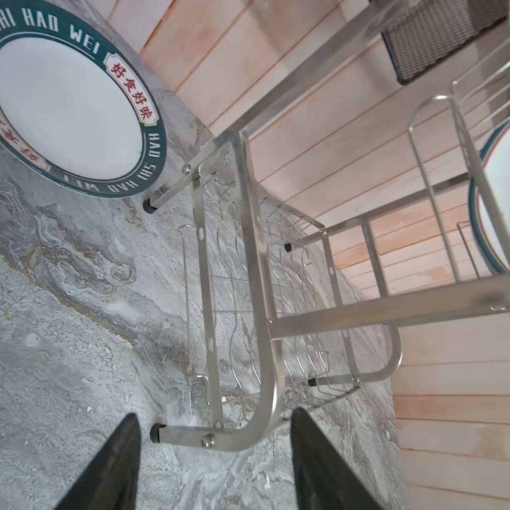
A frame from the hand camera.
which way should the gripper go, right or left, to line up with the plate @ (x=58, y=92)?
Left
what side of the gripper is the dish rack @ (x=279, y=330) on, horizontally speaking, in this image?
Right
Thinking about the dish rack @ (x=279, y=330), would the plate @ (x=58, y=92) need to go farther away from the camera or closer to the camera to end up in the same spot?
Closer
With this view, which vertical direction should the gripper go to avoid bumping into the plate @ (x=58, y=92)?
Down
